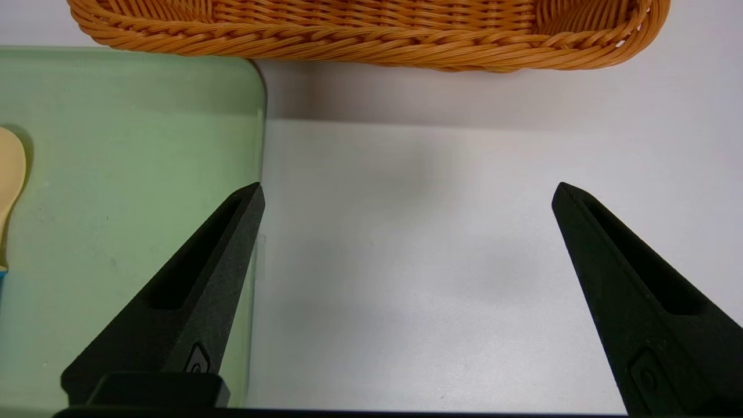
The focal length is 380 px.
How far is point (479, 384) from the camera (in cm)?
24.9
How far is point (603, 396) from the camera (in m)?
0.243
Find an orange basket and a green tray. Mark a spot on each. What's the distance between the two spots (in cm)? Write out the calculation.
Orange basket: pixel (453, 35), depth ≈ 17.5 cm
Green tray: pixel (135, 123), depth ≈ 27.7 cm
Gap across the image ≈ 21.5 cm
Depth gap = 27.7 − 17.5 = 10.2 cm
Distance = √(gap across the image² + depth gap²) = √(21.5² + 10.2²) = 23.8 cm
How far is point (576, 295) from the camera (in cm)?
24.9
